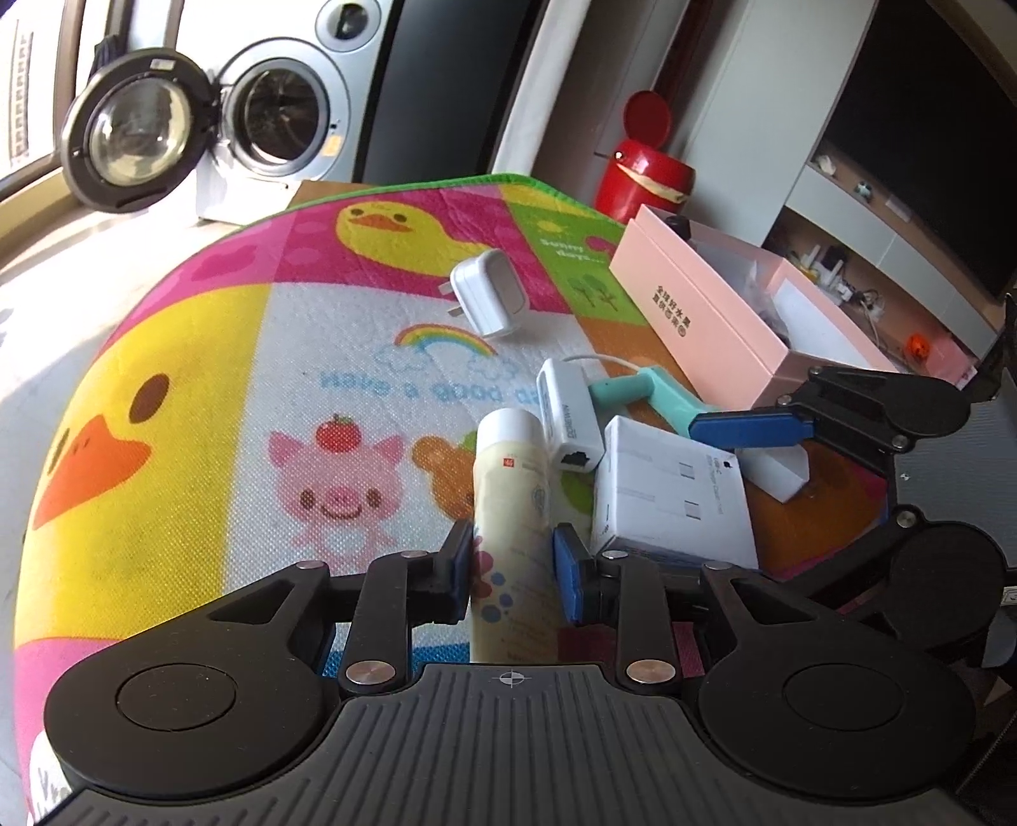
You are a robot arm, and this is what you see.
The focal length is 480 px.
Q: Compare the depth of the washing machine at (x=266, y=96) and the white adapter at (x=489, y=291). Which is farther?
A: the washing machine
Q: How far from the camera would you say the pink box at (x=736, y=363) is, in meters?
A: 0.262 meters
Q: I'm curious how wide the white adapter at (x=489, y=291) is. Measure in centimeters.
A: 4.5 centimeters
